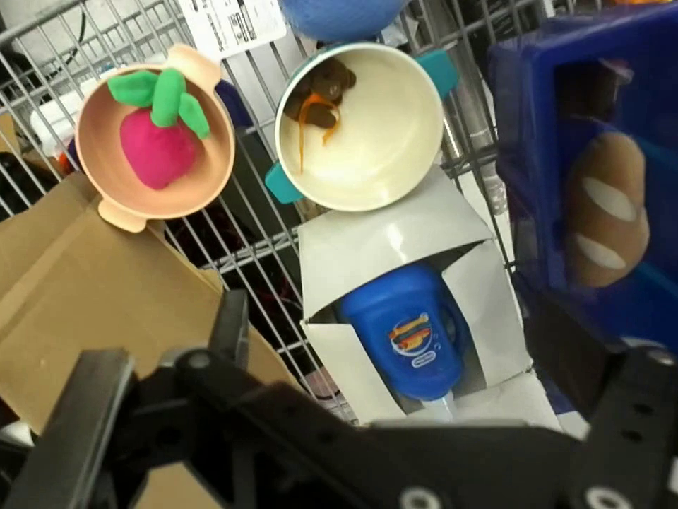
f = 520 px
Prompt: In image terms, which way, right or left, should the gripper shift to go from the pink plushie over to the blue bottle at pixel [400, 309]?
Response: right

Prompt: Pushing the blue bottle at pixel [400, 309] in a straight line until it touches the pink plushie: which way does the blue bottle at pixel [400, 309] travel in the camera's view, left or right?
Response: left

